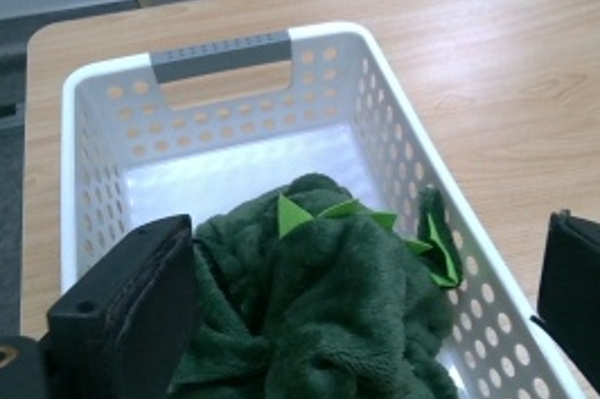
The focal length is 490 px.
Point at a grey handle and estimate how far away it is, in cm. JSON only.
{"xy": [204, 59], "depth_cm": 27.7}
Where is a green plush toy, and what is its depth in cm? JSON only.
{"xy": [316, 384], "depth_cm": 15.3}
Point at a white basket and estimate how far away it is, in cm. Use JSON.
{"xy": [161, 161], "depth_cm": 32.0}
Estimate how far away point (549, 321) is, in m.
0.10
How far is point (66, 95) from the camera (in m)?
0.25
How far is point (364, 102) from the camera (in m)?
0.31
